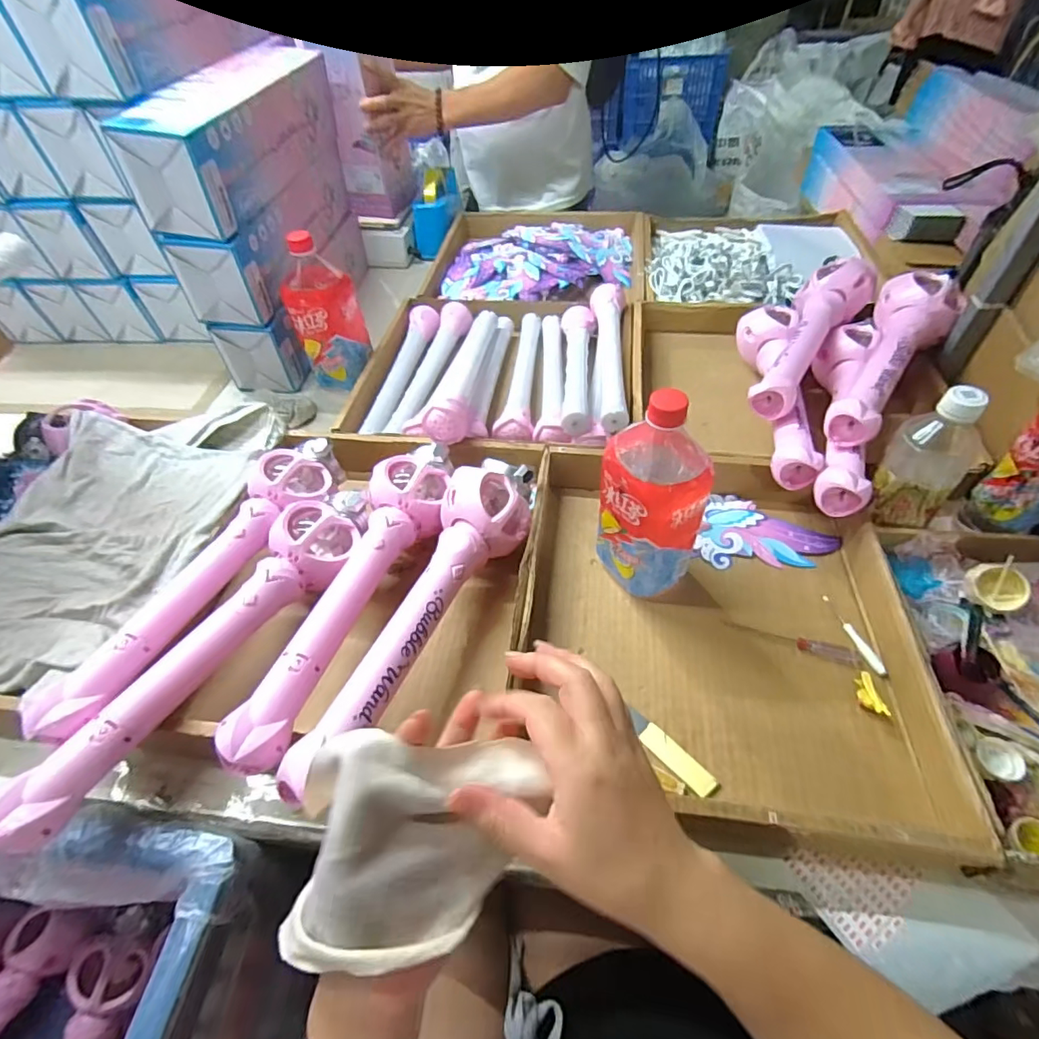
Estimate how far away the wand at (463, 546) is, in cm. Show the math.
Edges: (503, 462), (298, 803)
True size ≈ 36.3 cm
Apparent size = √((503 - 298)² + (803 - 462)²) = 398 px
Focal length ≈ 510 px
Distance = focal length · true size / apparent size = 510 · 36.3 / 398 = 46.5 cm
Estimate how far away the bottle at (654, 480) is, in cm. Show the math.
Edges: (662, 389), (649, 599)
True size ≈ 19.6 cm
Apparent size = √((662 - 649)² + (599 - 389)²) = 210 px
Distance = focal length · true size / apparent size = 510 · 19.6 / 210 = 47.6 cm
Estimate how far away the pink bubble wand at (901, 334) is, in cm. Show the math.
Edges: (932, 271), (853, 446)
True size ≈ 22.6 cm
Apparent size = √((932 - 853)² + (446 - 271)²) = 192 px
Distance = focal length · true size / apparent size = 510 · 22.6 / 192 = 60.0 cm
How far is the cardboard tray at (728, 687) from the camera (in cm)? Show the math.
Edges: (511, 646), (967, 758)
True size ≈ 45.4 cm
Apparent size = √((967 - 511)² + (758 - 646)²) = 470 px
Distance = focal length · true size / apparent size = 510 · 45.4 / 470 = 49.3 cm
